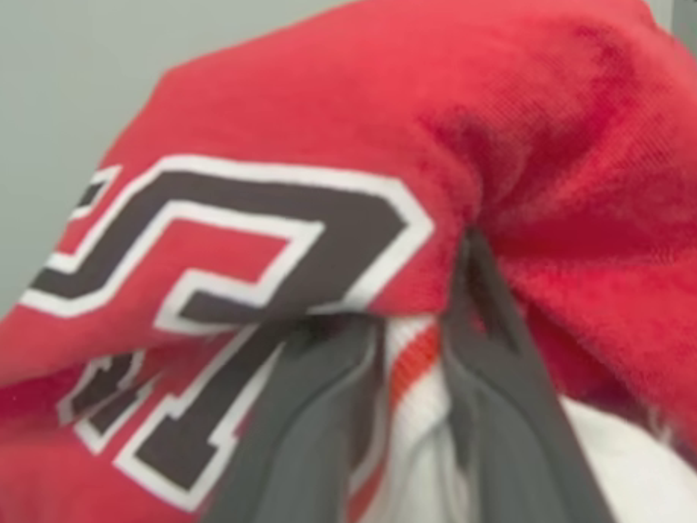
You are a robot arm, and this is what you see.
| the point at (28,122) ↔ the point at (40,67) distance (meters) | 0.04 |
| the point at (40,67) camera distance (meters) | 0.51 |
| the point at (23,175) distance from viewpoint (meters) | 0.56 |
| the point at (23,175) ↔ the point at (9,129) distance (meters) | 0.04 |
